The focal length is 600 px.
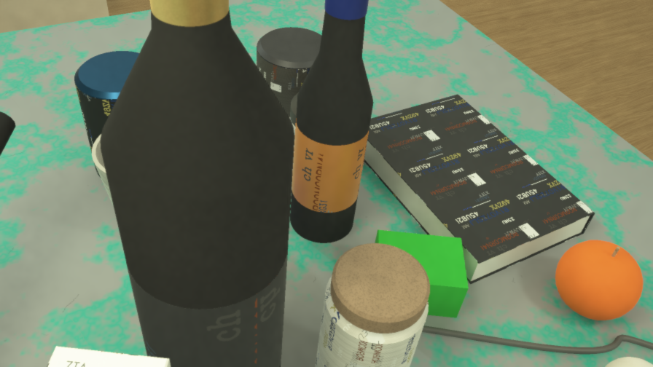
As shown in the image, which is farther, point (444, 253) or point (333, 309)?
point (444, 253)

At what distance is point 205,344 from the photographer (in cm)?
32.0

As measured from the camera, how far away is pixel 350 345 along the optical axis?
1.176ft

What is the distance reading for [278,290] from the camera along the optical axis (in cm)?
33.1

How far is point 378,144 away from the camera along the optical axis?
60.7 cm

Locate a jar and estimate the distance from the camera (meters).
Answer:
(373, 309), 0.342 meters

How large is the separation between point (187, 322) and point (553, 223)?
368 mm

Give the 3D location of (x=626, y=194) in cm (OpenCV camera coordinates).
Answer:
(31.4, 1.2, 62.7)

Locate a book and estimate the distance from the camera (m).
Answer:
(471, 185), 0.573 m

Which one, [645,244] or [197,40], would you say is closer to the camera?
[197,40]

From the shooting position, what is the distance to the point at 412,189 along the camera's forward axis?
562 mm

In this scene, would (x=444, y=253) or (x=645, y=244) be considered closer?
(x=444, y=253)

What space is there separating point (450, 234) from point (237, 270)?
28.9 centimetres

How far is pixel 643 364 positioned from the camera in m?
0.425

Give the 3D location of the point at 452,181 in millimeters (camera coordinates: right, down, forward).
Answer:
(121, -2, 575)

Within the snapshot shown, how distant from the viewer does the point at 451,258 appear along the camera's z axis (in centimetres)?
48.7

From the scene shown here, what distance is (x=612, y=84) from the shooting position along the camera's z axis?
243.6 cm

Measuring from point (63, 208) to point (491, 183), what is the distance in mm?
402

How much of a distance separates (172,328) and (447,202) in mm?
313

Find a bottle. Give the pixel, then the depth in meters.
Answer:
(331, 128), 0.453 meters
